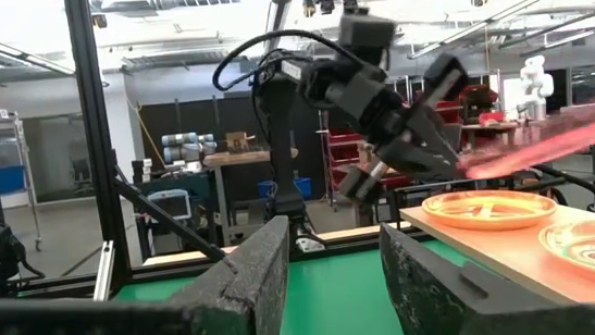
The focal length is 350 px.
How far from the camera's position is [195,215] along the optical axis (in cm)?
284.1

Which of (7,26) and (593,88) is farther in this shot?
(593,88)

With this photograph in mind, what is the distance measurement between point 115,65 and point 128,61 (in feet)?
0.594

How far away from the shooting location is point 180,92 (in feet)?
16.076

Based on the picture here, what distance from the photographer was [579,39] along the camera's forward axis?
482.7 centimetres

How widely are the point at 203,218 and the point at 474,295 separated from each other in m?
3.189

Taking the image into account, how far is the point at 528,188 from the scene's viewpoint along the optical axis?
289.7cm

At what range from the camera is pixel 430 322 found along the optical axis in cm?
7.3

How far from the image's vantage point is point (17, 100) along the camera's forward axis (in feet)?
14.917

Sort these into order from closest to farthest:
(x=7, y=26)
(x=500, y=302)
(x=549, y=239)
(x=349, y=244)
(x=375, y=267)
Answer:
(x=500, y=302), (x=549, y=239), (x=375, y=267), (x=349, y=244), (x=7, y=26)

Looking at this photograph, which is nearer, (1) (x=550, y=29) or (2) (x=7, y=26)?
(2) (x=7, y=26)

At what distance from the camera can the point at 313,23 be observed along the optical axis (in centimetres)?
449.5

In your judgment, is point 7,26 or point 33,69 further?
point 33,69

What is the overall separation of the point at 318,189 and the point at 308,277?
3.774 m

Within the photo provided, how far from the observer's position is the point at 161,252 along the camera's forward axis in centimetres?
272.2

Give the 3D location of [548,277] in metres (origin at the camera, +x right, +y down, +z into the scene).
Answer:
(0.203, 0.089, 0.281)

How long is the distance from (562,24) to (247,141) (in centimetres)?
468.4

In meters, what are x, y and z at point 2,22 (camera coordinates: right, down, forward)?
(-3.350, -1.650, 3.927)

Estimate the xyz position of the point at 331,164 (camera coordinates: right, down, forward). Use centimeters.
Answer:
(40.2, -3.2, 421.4)

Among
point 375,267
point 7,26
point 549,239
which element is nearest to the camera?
point 549,239

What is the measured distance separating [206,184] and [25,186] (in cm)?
261.7

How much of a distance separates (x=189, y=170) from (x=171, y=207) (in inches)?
12.28

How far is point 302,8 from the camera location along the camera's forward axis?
429.6cm
